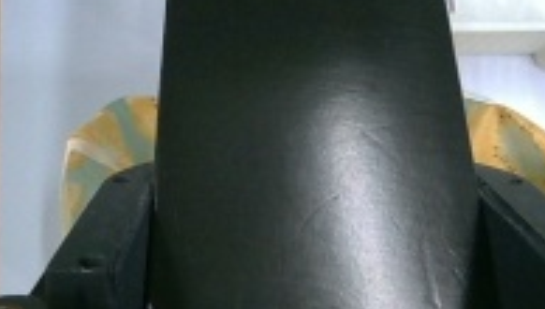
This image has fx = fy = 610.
What depth would a depth sensor at the camera report for the spot at 212,276?
=> 3 inches
What depth would a depth sensor at the camera report for the spot at 358,147?
=> 4 inches
What depth would a depth sensor at the camera report for the spot at 467,153?
=> 4 inches
